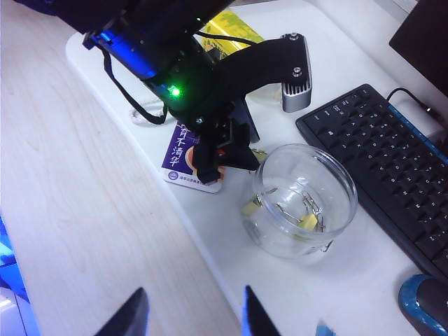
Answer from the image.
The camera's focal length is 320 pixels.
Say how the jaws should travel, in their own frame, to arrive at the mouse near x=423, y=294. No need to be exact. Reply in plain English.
The hand-frame displacement from the fingertips to the mouse near x=423, y=294 is 19 centimetres to the right, 18 centimetres down and 14 centimetres forward.
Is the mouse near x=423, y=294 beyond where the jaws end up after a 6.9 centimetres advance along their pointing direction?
Yes
